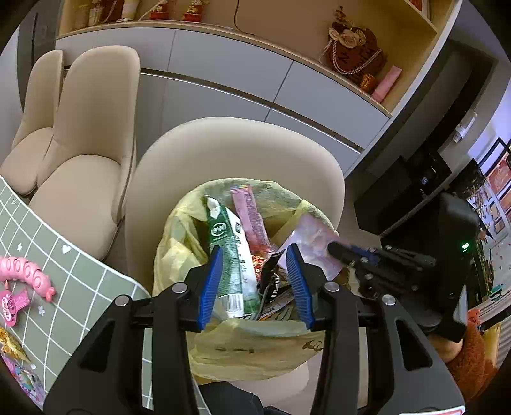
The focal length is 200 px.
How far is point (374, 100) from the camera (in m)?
0.545
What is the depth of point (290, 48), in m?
0.649
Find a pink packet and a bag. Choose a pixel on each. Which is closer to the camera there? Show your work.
Pink packet: at (242, 193), depth ≈ 26.5 cm
Bag: at (233, 349), depth ≈ 15.3 cm
Compare the depths: 15.3 < 26.5
Answer: bag
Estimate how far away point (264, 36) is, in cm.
62.1
